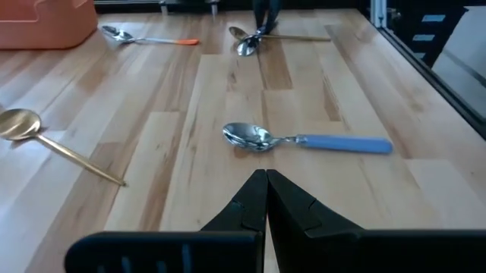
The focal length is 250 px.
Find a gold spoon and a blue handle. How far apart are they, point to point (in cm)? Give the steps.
Gold spoon: at (19, 120), depth: about 26.4 cm
Blue handle: at (377, 145), depth: about 24.1 cm
Offset across the image: about 37.5 cm
Depth offset = 26.4 - 24.1 = 2.3 cm
Straight-line distance = sqrt(offset across the image^2 + depth offset^2) = sqrt(37.5^2 + 2.3^2) = 37.6 cm
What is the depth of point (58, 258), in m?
0.176
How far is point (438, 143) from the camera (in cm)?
25.1
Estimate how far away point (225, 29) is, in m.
0.466
